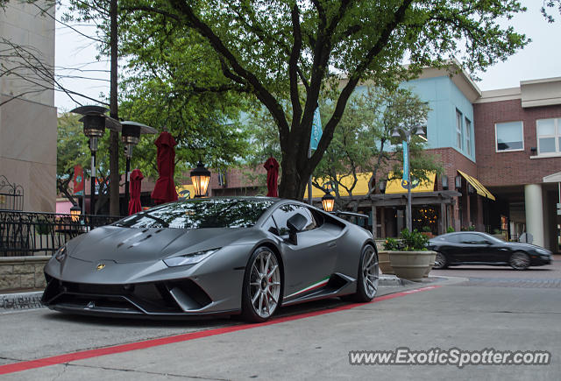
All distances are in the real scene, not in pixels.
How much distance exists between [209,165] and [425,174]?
11.7m

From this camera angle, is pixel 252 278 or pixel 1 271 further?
pixel 1 271

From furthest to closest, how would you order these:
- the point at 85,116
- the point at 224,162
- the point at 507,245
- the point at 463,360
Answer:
the point at 224,162 > the point at 507,245 > the point at 85,116 > the point at 463,360

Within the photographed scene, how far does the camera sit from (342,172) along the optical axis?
28.7 metres

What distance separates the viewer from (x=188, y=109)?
650 inches

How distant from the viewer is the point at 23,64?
47.4ft

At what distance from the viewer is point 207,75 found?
15.4 meters

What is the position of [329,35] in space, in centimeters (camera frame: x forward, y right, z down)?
(1266, 107, -340)

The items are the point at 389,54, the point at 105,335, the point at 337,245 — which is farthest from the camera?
the point at 389,54

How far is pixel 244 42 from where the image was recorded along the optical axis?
47.3 feet

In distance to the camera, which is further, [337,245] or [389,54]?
[389,54]

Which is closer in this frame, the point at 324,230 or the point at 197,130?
the point at 324,230

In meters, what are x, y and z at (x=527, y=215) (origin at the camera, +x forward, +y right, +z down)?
(37.75, 16.11, 1.66)

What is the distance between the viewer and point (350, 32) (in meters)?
13.3

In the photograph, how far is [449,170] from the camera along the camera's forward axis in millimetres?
33125

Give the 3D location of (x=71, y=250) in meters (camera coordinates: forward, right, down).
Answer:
(5.47, -1.98, 0.57)

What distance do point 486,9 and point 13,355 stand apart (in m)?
13.1

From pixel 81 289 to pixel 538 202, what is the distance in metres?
36.8

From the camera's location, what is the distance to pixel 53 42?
15992 millimetres

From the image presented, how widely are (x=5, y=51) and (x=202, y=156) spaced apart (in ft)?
34.2

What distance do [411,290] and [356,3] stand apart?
6.19m

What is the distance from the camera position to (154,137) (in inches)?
941

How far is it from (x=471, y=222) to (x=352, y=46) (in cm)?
2723
